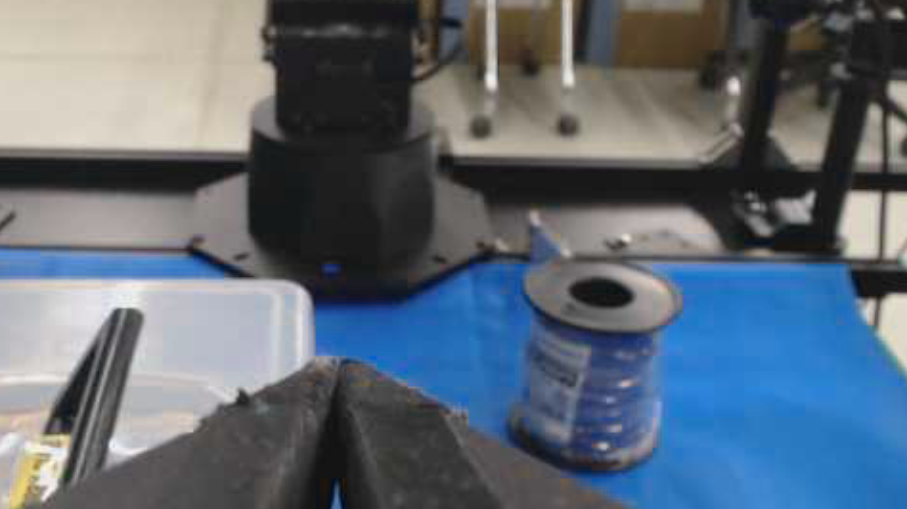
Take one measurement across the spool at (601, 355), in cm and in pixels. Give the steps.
Real span ≈ 6.7 cm
Edges: (526, 342), (660, 366)
Span in the image = √((660 − 526)² + (366 − 342)²) = 136 px
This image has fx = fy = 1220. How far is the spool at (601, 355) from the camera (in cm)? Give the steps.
Depth = focal length × real span ÷ span in the image = 1220 × 6.7 ÷ 136 = 60.1 cm
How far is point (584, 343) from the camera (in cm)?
58.5
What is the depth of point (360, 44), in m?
0.710
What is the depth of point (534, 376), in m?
0.622
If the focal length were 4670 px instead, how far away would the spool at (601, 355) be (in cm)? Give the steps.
Depth = focal length × real span ÷ span in the image = 4670 × 6.7 ÷ 136 = 230.1 cm
